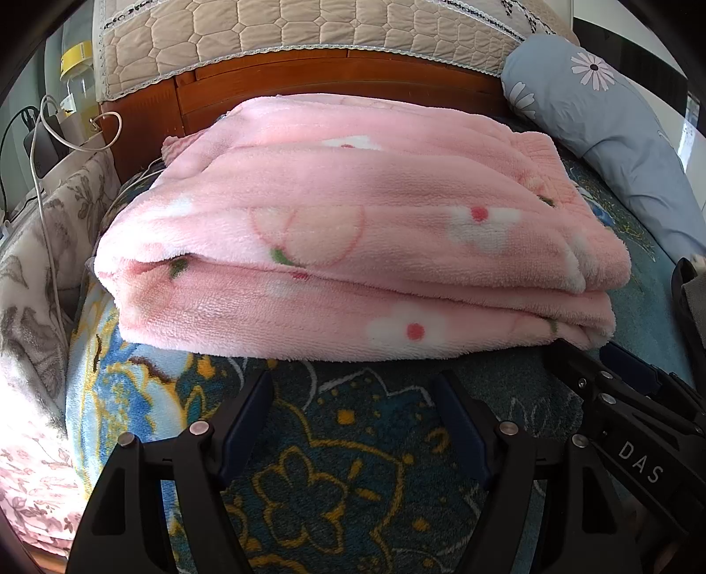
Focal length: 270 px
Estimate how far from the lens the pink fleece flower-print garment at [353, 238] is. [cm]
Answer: 9.3
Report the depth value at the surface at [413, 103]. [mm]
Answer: 451
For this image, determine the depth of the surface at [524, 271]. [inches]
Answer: 3.7
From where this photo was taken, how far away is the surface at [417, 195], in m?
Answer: 0.096
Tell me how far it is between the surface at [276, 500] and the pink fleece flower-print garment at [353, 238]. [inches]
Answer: 4.0
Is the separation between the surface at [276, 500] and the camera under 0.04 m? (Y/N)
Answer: N
